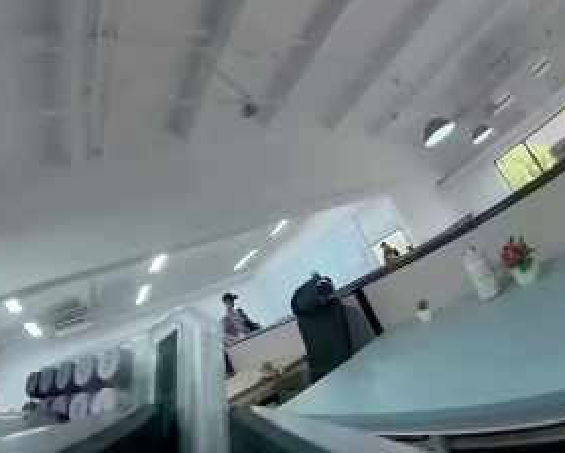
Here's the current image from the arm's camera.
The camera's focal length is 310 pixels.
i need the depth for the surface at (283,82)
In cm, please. 398.8
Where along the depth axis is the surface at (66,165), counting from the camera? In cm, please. 260.5
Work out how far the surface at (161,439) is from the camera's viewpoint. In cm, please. 8.5
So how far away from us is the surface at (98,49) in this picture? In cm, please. 184.4
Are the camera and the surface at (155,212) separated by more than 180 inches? No
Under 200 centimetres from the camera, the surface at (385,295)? Yes
